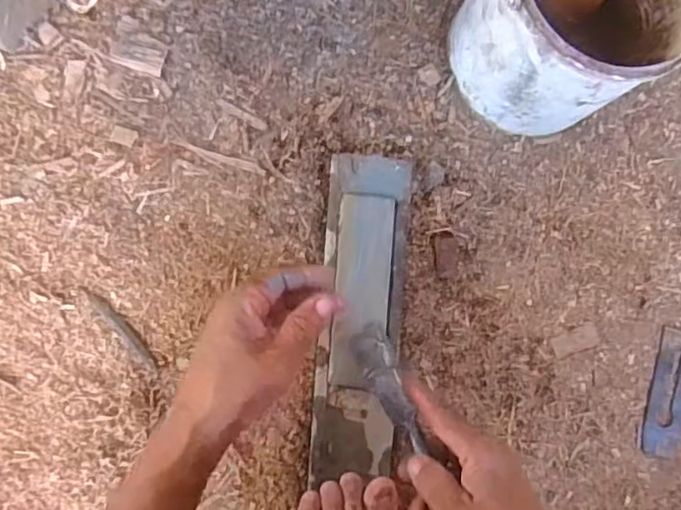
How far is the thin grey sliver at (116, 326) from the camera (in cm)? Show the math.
Edge pixels: (86, 287), (156, 374)
True size ≈ 10.6 cm
Size in the image = √((156 − 86)² + (374 − 287)²) = 112 px
Focal length ≈ 610 px
Depth = focal length × true size / size in the image = 610 × 10.6 / 112 = 57.7 cm
